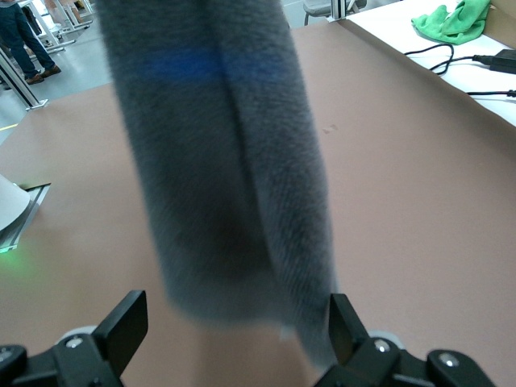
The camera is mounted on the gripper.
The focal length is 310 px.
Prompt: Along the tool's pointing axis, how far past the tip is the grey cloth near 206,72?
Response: 0.7 cm.

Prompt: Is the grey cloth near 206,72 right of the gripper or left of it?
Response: Left.

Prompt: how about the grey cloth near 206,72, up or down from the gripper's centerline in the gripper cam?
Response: Up.

